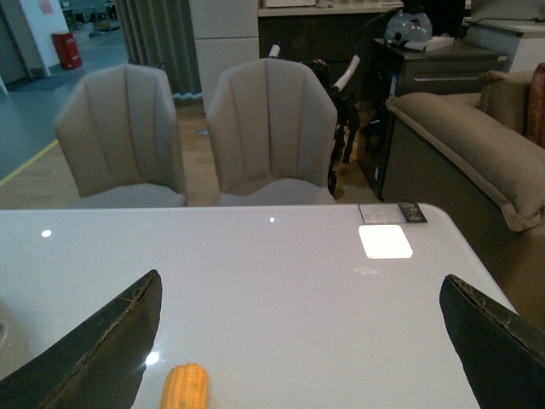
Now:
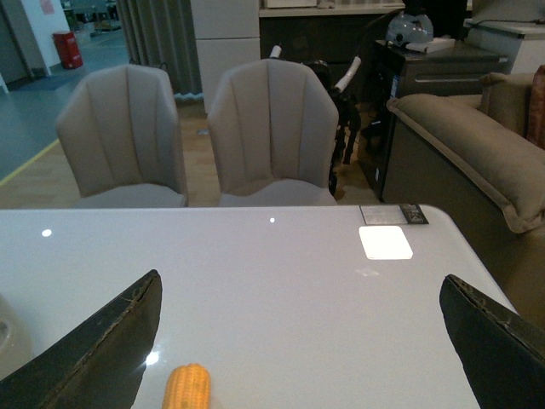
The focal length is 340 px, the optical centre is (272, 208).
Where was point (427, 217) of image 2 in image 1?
[425, 216]
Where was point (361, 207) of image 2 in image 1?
[360, 206]
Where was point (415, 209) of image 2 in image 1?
[414, 207]
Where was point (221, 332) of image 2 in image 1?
[220, 332]
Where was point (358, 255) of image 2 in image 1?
[358, 254]
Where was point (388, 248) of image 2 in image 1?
[387, 247]
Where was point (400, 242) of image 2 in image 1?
[400, 241]
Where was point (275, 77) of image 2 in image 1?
[274, 76]
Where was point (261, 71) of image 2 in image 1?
[259, 70]
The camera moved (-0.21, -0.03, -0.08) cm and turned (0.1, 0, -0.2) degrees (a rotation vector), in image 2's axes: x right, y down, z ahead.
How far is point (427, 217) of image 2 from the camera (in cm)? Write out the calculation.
Same point in image 1: (425, 216)
Lens distortion: small
Without the rotation = (425, 216) rotated by (-0.1, 0, 0.2) degrees = (425, 217)
Shift in x = 425 - 427 = -2 px, too small to triangulate
Depth ~ 76.1 cm
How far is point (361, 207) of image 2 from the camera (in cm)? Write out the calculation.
Same point in image 1: (360, 206)
Lens distortion: small
Without the rotation = (360, 206) rotated by (-0.1, 0, 0.2) degrees = (360, 207)
Shift in x = 360 - 361 = -1 px, too small to triangulate
Depth ~ 79.9 cm
